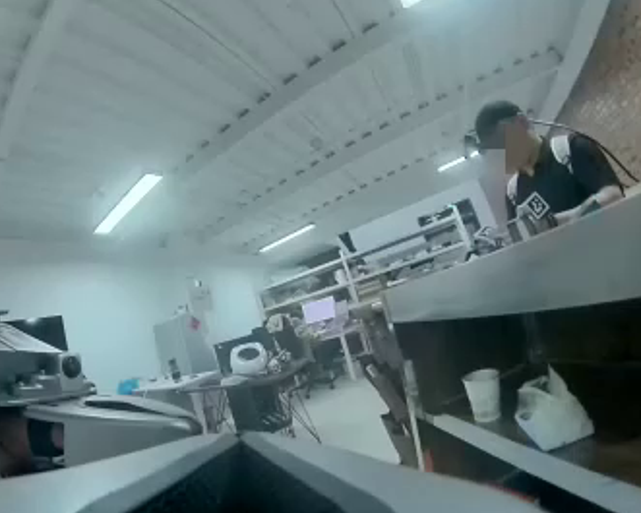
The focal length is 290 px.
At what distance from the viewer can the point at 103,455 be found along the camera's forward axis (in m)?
0.101

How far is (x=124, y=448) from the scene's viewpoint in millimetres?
106

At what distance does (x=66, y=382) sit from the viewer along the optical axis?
14.5 centimetres

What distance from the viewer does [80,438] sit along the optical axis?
0.100 meters

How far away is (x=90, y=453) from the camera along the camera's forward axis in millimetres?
99

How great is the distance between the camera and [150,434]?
0.369ft

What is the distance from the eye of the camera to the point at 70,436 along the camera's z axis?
0.098 m
